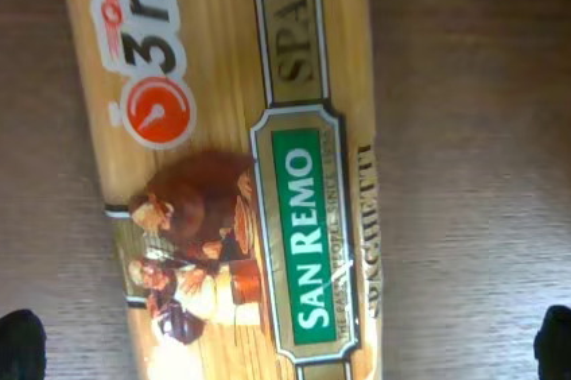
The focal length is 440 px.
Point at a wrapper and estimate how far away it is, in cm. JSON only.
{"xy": [218, 19], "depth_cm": 11.2}
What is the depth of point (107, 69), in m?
0.117
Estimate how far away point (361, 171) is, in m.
0.126
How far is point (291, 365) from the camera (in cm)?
13.5
